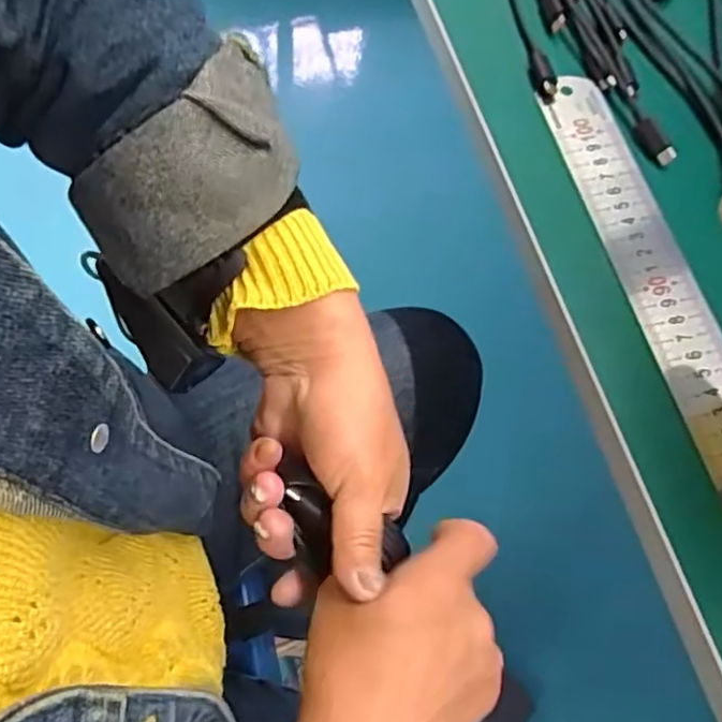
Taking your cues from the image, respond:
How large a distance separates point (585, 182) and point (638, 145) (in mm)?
42

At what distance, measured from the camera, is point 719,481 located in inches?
11.84

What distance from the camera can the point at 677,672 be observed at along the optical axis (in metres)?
0.918

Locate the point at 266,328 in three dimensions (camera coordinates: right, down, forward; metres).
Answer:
(-0.040, -0.013, 0.283)

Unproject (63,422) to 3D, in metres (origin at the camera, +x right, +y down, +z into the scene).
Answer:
(-0.070, 0.015, 0.153)

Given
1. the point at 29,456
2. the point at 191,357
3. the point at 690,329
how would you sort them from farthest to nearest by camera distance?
the point at 690,329 > the point at 191,357 > the point at 29,456

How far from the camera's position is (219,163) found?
0.835 ft

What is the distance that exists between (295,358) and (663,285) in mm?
192

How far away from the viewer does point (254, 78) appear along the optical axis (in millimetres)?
277

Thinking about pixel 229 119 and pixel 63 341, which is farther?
pixel 229 119

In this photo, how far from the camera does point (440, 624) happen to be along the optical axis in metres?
0.242

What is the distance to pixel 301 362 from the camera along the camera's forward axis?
0.278 m

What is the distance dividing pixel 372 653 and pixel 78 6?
251 millimetres

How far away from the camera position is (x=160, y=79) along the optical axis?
0.249 metres

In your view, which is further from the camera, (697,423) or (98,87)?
(697,423)

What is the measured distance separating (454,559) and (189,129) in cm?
19.2

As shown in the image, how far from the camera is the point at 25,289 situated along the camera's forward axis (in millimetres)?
135

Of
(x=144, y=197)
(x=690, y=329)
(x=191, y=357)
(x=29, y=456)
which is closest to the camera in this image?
(x=29, y=456)

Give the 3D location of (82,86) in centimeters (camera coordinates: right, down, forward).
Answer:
(-9.9, -9.6, 24.5)

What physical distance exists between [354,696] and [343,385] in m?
0.119

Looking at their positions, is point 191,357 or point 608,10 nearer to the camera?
point 191,357

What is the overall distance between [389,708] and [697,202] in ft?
1.001

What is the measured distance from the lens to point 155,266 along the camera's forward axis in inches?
10.46
